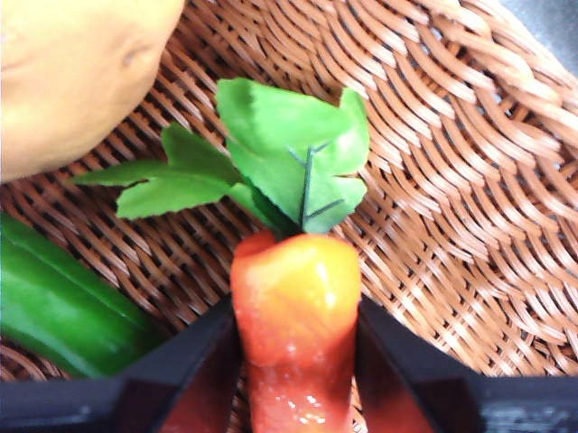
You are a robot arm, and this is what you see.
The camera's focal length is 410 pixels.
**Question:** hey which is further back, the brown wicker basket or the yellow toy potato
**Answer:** The brown wicker basket

